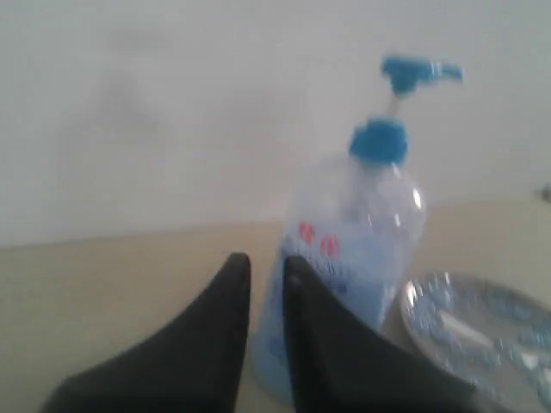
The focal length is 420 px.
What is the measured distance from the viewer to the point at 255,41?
18.00 inches

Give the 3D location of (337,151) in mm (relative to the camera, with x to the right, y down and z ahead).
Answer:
(86, -49, 578)

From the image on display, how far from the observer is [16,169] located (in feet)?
1.365

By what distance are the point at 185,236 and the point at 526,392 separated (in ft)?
1.250

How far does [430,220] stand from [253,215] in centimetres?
30.2

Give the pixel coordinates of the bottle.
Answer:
(362, 242)

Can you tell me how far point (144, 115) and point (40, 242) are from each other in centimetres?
17.8

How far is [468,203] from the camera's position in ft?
2.570

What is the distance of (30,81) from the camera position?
15.24 inches

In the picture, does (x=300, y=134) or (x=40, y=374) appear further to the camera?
(x=300, y=134)

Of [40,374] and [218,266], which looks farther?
[218,266]

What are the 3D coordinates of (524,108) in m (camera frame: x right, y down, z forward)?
(0.409, -0.128, 0.698)

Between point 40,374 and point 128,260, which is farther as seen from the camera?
point 128,260

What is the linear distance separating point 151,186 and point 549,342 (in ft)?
1.497

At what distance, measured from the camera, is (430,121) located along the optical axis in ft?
2.061

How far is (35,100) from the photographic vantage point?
39.5cm

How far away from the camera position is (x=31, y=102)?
1.296 feet

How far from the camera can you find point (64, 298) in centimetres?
38.8
